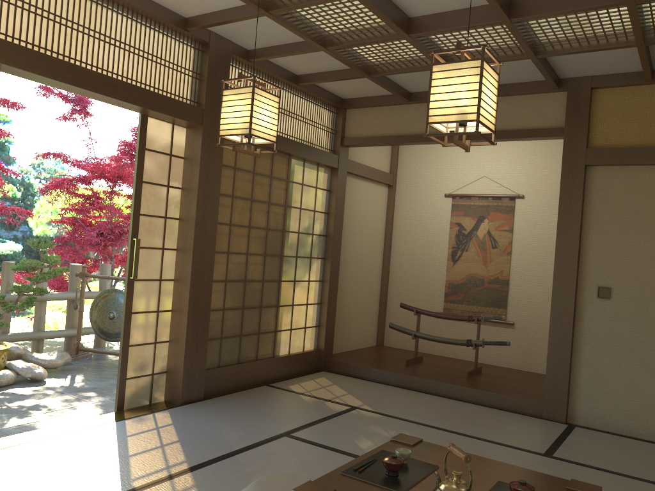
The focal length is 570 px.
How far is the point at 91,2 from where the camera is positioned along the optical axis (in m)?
3.74

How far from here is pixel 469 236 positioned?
684 centimetres

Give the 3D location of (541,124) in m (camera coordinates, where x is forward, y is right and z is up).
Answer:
(5.15, 1.94, 1.10)

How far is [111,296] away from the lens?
20.5 feet

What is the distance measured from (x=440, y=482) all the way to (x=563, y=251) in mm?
3378

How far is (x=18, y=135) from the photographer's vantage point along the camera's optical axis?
945 centimetres

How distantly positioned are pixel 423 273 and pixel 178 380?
3.64m

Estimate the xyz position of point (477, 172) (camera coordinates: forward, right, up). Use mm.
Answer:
(6848, 1811, 876)

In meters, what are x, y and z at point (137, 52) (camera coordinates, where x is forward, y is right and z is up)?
(4.07, -1.36, 1.39)

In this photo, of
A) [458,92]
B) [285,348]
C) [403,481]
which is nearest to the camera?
[458,92]

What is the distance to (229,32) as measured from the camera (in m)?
4.55

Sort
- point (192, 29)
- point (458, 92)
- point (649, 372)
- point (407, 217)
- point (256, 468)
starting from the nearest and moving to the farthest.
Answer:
point (458, 92)
point (256, 468)
point (192, 29)
point (649, 372)
point (407, 217)

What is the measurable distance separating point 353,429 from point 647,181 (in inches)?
123

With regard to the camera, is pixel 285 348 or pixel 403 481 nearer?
pixel 403 481

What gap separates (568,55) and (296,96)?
2.52 meters

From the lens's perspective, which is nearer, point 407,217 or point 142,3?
point 142,3

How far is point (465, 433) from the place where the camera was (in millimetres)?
4346

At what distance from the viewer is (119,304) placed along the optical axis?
6.21 m

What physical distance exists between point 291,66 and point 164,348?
277 cm

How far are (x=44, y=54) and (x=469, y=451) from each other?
12.4ft

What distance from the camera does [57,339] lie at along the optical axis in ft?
25.6

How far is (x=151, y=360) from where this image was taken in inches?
177

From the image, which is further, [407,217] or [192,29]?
[407,217]
